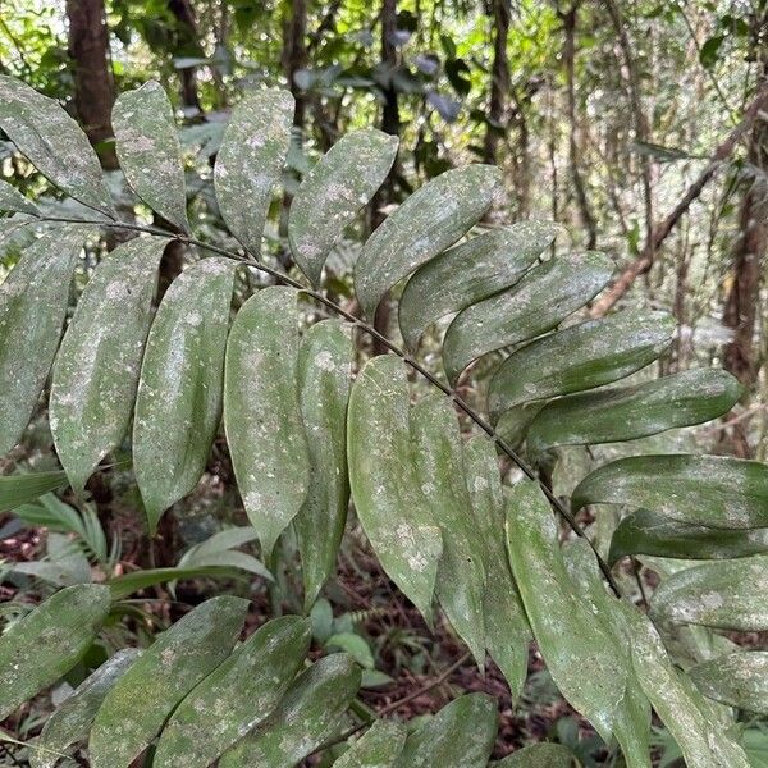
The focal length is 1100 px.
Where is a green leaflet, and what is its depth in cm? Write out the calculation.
Position in the image: (324, 448)
Endpoints: (309, 607), (329, 320)
Span in the image = √((329 − 309)² + (607 − 320)²) = 288 px
Physical span ≈ 16.1 cm
Distance from the camera = focal length × physical span ÷ span in the image = 1100 × 16.1 ÷ 288 = 61.5 cm
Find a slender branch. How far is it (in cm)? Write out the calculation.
Position in the image: (392, 350)
Endpoints: (44, 216), (617, 585)
Span in the image = √((617 − 44)² + (585 − 216)²) = 682 px
Physical span ≈ 43.3 cm
Distance from the camera = focal length × physical span ÷ span in the image = 1100 × 43.3 ÷ 682 = 69.8 cm
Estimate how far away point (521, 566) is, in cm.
59.9
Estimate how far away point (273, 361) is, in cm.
61.5
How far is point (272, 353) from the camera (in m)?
0.62
